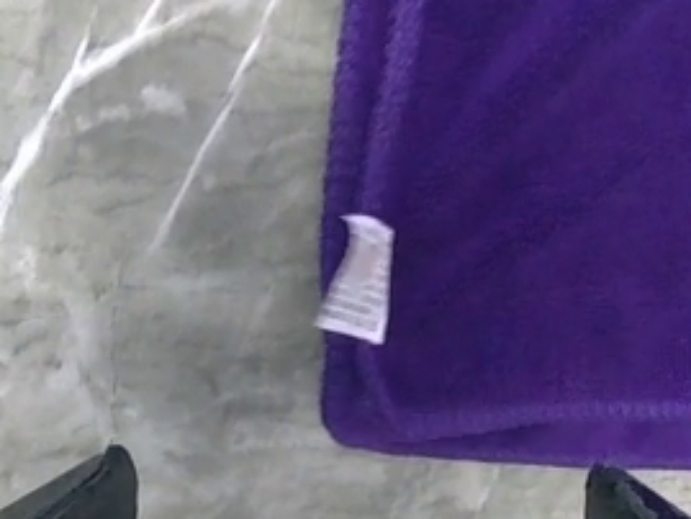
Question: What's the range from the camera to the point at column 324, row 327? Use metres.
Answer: 0.221 metres

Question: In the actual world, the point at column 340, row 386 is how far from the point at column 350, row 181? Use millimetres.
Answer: 46 millimetres

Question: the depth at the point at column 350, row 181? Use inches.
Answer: 8.6 inches

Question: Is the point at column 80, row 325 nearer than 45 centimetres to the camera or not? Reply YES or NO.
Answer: YES

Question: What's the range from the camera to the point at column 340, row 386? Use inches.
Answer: 8.9 inches

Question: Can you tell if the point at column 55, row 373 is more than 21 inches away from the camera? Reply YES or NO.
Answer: NO

